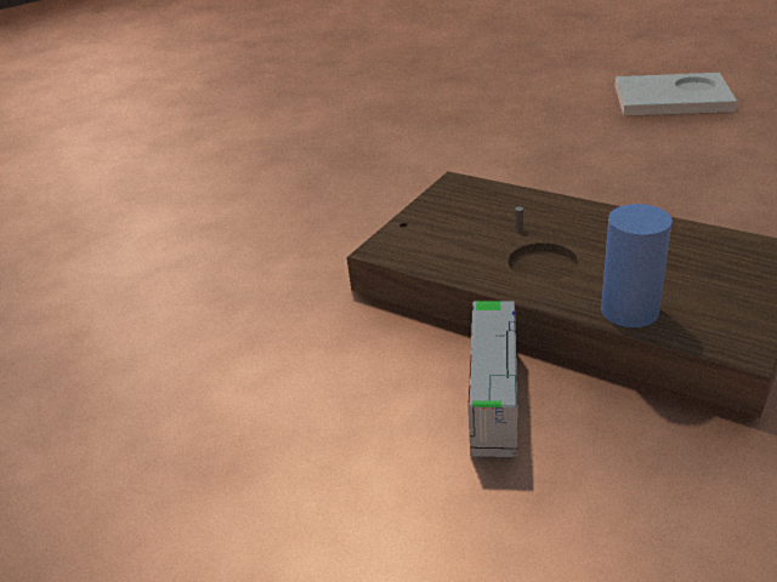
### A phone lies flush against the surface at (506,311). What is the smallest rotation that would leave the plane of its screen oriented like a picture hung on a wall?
roughly 89°

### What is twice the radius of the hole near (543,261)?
roughly 4 cm

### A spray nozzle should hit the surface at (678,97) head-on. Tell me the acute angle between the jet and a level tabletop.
roughly 89°

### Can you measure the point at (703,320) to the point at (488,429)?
roughly 12 cm

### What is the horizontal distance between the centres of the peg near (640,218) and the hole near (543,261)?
roughly 6 cm

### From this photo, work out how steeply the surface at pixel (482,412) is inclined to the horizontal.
roughly 89°

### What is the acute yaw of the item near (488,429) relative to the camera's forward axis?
roughly 10°

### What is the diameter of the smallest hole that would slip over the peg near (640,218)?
roughly 3 cm

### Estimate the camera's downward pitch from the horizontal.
roughly 35°

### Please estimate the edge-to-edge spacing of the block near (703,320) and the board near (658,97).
roughly 17 cm

